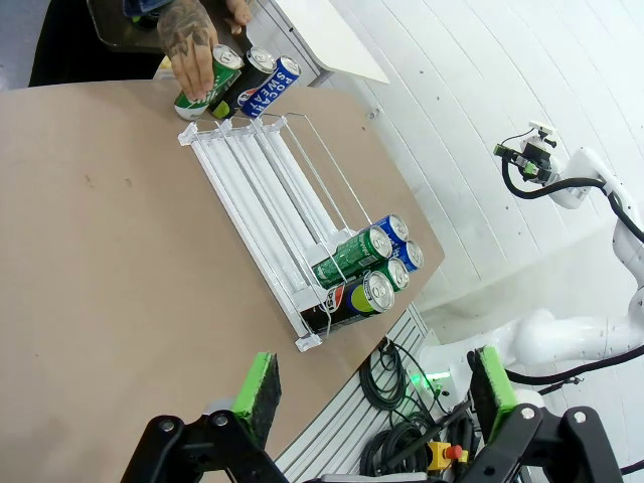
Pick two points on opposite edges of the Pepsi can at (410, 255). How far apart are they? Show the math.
Actual size: about 4.7 cm
Opposite edges: (401, 246), (421, 266)
Size in the image = sqrt((421 - 401)^2 + (266 - 246)^2) = 28 px
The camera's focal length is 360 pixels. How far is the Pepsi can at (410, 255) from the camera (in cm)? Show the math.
Depth = focal length * actual size / size in the image = 360 * 4.7 / 28 = 60.4 cm
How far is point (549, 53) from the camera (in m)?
1.377
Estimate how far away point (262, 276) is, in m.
0.528
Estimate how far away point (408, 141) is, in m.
1.970
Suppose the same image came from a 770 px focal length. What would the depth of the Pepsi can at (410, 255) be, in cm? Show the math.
Depth = focal length * actual size / size in the image = 770 * 4.7 / 28 = 129.2 cm
